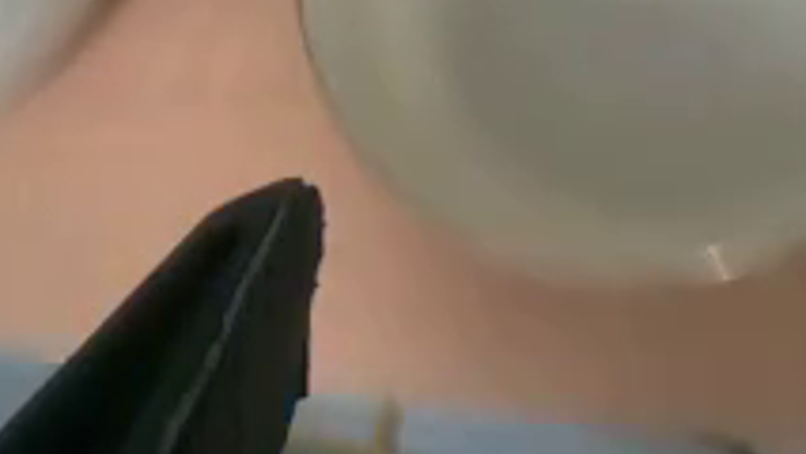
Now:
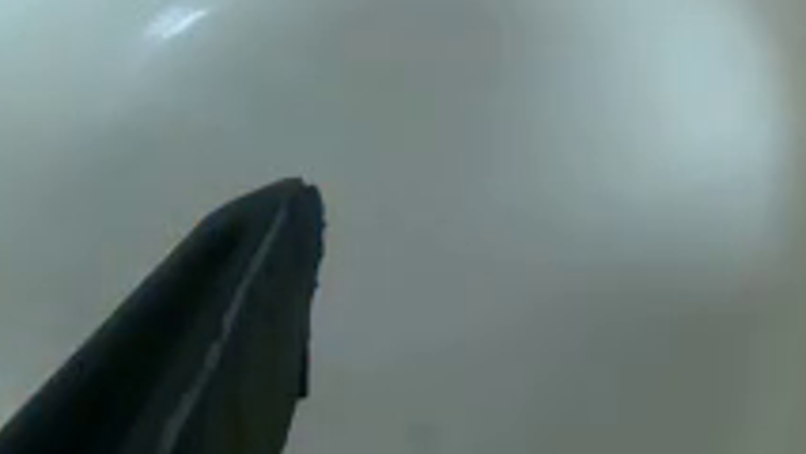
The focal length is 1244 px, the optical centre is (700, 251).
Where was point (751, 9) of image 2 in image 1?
out of view
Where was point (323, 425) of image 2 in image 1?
[628, 44]
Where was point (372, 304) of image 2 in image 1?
out of view
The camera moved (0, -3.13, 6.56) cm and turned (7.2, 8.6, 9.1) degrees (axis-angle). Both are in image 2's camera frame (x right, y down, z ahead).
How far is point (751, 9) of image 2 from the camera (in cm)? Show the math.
Match in image 1: out of view, so can't triangulate
Depth by eye ≈ 18.4 cm
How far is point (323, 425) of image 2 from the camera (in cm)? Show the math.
Match in image 1: (628, 44)
Lens distortion: small
Corrected for the turn = (628, 44) rotated by (-7.2, -8.6, -9.1) degrees = (420, 228)
Shift in y = 228 - 425 = -197 px
Pixels from centre = 228 - 251 = -23 px
Depth = (focal length * move down - pixels from centre * move ahead) / shift = (1244 * (-3.13) - (-23) * 6.56) / (-197) = (-3893.72 - (-150.88)) / (-197) = -3742.84 / (-197) = 19.0 cm
